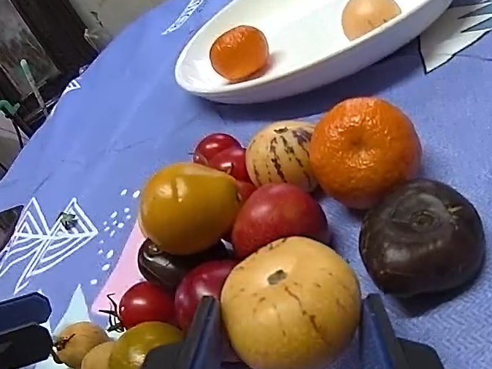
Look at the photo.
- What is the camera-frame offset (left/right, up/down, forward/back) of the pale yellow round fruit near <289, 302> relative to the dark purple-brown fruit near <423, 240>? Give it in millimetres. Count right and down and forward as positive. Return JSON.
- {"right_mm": -44, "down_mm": 11, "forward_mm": -40}
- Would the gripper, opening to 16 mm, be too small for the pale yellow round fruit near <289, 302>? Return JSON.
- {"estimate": true}
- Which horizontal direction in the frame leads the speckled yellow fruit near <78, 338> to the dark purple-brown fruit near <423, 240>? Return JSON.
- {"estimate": "right"}
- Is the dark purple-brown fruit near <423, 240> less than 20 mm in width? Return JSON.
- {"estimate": false}
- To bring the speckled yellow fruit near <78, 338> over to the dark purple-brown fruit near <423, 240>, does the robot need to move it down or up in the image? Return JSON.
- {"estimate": "up"}
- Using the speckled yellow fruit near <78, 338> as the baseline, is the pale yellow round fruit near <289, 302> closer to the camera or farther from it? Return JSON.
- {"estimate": "closer"}
